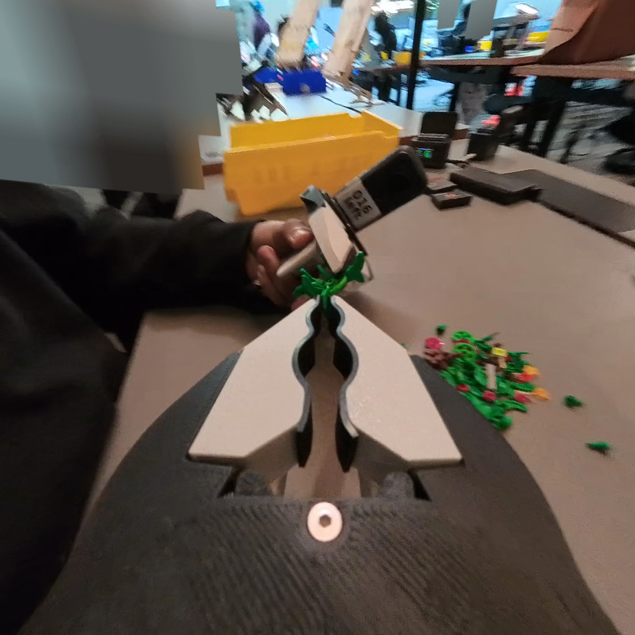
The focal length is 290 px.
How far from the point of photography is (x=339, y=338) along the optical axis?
0.103 metres

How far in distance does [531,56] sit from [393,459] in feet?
8.678

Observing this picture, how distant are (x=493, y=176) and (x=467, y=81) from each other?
244.5 cm

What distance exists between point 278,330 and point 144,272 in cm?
27.2

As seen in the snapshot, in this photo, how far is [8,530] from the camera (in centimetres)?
15.0

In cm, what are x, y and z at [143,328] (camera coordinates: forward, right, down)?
(31.7, -18.8, 1.3)

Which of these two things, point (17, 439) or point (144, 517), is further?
point (17, 439)

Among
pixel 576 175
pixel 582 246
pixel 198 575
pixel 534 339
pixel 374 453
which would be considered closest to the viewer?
pixel 198 575

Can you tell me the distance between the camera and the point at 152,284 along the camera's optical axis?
31.5 centimetres

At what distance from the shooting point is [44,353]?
21.8cm

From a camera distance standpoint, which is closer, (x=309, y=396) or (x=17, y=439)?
(x=309, y=396)

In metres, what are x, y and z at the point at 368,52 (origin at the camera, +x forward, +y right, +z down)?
(3.754, 0.667, -3.397)

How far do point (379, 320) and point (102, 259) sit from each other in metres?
0.308

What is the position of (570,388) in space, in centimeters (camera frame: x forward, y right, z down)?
(21.4, 19.6, 5.5)

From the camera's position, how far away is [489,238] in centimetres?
38.7

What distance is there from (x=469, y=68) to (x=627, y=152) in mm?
1243

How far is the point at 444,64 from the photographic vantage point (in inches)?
89.50

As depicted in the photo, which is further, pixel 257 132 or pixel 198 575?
pixel 257 132

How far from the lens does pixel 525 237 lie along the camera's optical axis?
0.381m

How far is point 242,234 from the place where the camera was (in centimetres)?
30.4

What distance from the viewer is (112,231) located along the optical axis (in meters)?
0.334

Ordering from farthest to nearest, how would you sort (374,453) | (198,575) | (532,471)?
(532,471) > (374,453) > (198,575)

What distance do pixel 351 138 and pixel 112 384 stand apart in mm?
448
